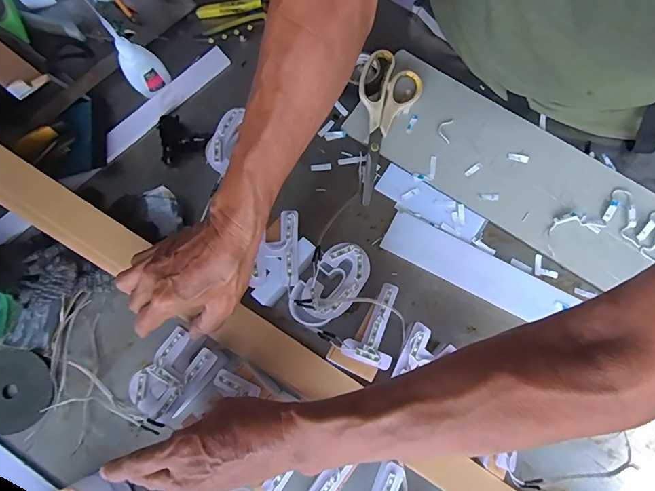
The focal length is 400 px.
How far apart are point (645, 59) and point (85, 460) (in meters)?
0.614

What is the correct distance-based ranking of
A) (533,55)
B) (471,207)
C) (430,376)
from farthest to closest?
(471,207), (533,55), (430,376)

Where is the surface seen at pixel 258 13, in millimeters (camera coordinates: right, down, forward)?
(-89, -305, 537)

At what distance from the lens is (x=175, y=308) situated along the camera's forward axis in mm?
348

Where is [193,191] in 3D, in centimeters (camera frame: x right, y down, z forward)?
(-16.5, -6.7, 51.8)

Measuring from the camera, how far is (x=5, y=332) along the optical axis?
479 millimetres

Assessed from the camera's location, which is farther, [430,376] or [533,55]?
[533,55]

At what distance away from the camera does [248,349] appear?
0.437 m

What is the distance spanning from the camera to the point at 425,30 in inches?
21.15

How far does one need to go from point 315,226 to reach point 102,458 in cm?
34.2

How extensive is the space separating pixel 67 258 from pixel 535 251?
52.7 centimetres

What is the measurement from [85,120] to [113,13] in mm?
158

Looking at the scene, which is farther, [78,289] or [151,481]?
[78,289]

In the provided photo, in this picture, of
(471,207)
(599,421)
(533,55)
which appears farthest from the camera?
(471,207)

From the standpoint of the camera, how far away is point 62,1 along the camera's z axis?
23.18 inches

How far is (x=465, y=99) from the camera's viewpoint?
49.7 cm

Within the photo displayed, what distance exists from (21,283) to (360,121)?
1.391 ft

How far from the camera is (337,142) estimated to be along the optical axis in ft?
1.636

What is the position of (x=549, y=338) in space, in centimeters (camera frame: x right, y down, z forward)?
(13.9, 5.8, 23.9)

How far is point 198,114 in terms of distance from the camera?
534 mm

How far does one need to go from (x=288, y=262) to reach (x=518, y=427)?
0.266 meters

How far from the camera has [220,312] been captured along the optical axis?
37.4 cm

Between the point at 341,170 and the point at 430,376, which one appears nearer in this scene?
the point at 430,376
